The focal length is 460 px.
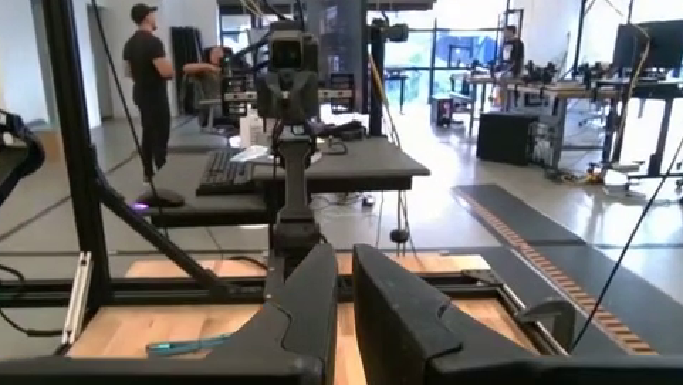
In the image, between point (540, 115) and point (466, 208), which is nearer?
point (466, 208)

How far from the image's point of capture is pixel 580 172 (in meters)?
4.656

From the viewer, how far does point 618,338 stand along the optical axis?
7.103ft

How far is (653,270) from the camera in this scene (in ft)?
9.248

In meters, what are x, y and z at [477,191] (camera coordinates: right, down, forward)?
(1.207, -0.016, 4.231)

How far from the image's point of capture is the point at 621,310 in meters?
2.387

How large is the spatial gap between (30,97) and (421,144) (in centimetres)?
463.6

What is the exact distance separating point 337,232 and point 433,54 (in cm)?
317.8

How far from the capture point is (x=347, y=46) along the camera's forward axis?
1228mm

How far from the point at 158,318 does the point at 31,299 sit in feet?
0.799

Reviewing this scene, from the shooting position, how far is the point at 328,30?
1.327 metres

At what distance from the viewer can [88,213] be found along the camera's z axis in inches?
29.25

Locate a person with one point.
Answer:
(149, 81)

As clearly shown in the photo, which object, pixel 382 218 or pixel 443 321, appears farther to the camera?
pixel 382 218

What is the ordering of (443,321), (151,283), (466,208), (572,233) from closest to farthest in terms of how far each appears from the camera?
1. (443,321)
2. (151,283)
3. (572,233)
4. (466,208)

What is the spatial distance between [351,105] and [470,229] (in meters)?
2.354

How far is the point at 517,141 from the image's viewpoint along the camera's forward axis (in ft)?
16.421

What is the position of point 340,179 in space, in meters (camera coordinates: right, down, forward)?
(-0.006, -0.033, 1.174)
